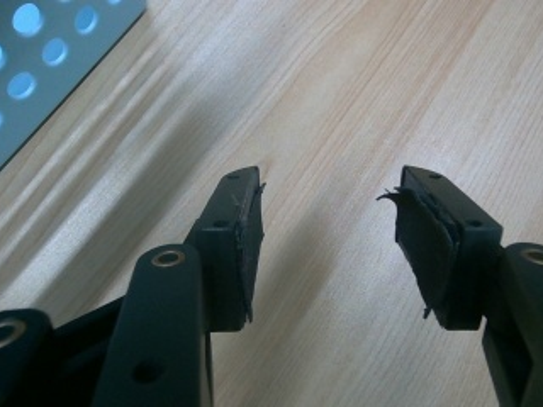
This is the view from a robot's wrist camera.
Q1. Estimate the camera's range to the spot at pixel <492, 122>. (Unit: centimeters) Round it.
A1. 15 cm

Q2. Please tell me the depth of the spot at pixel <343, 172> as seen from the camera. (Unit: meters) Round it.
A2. 0.15 m

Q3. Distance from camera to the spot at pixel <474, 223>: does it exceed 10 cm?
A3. No

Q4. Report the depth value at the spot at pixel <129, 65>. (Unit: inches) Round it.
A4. 6 in

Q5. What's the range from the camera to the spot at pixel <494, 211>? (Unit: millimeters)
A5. 146 mm

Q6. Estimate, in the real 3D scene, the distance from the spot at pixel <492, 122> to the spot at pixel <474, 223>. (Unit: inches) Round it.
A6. 4 in

